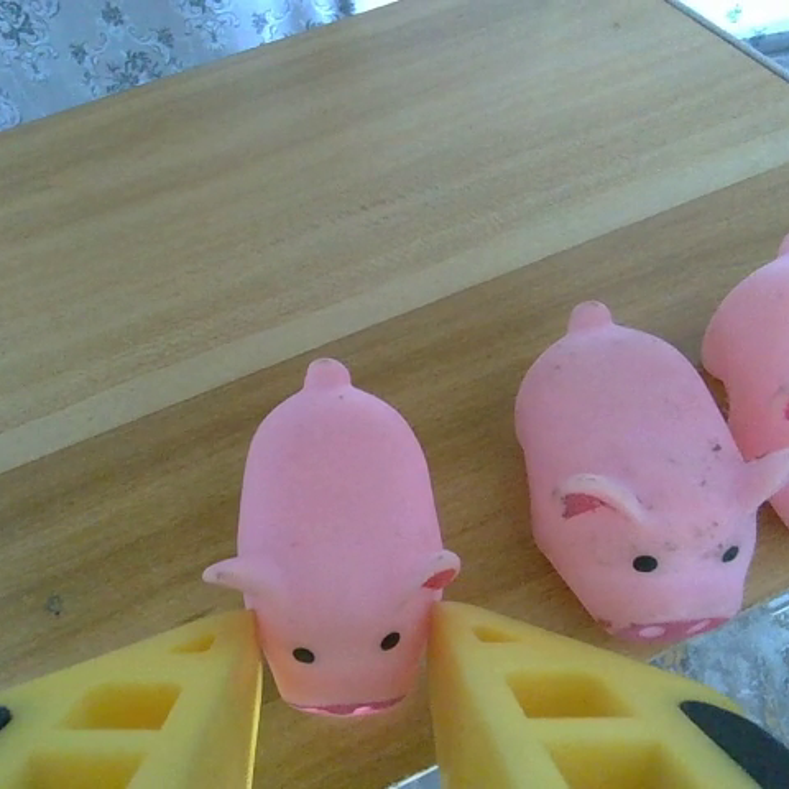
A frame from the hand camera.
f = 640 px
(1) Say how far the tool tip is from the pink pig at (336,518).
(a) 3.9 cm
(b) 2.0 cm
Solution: b
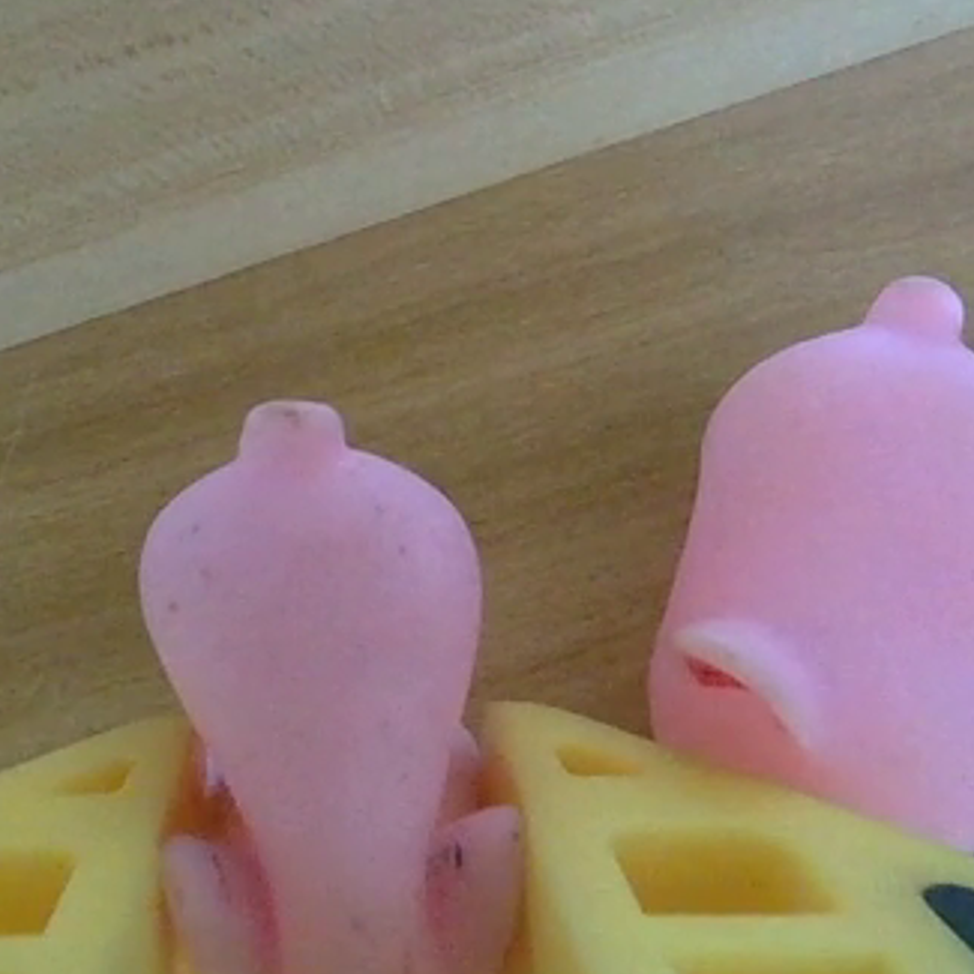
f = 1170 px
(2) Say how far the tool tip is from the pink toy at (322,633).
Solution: 1.6 cm
